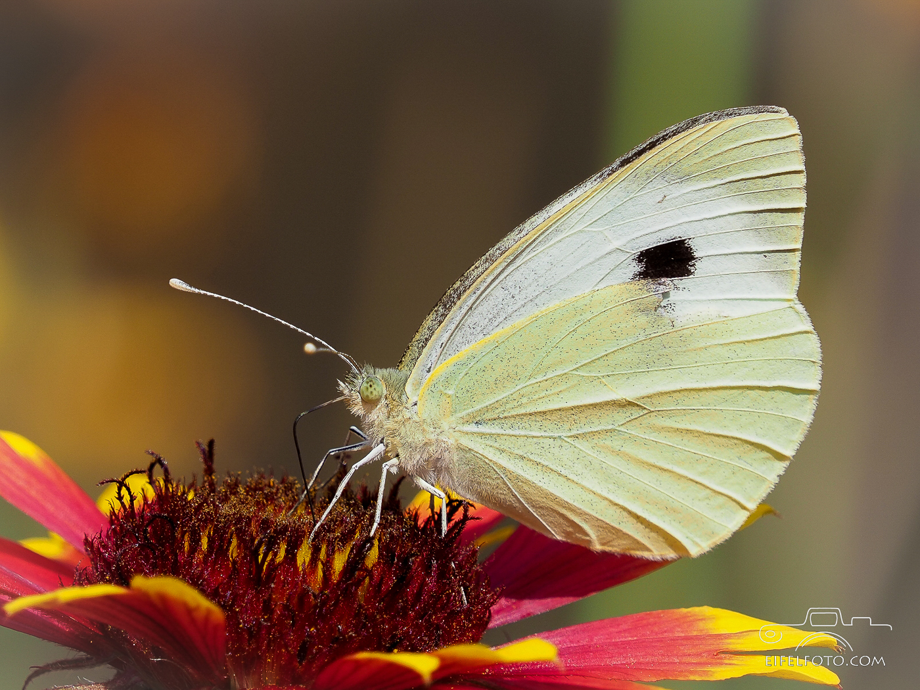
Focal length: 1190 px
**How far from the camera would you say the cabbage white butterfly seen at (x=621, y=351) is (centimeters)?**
Approximately 7.9 centimeters.

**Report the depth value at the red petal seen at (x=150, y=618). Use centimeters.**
Approximately 6.0 centimeters.

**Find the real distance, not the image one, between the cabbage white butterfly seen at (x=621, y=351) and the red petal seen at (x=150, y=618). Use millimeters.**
Approximately 35 millimeters.

